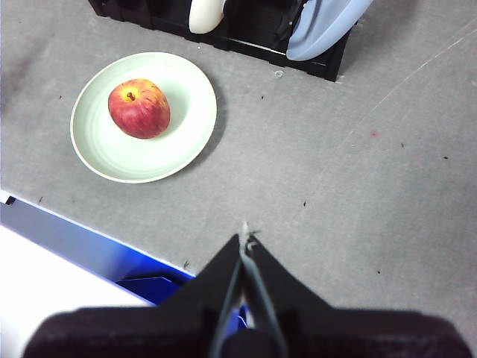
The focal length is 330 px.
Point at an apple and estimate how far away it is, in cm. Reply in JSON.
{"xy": [139, 108], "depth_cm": 40.3}
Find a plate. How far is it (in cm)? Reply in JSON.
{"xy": [182, 142], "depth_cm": 45.5}
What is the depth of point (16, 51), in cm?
53.9
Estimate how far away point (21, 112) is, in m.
0.50
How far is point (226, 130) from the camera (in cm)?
46.3
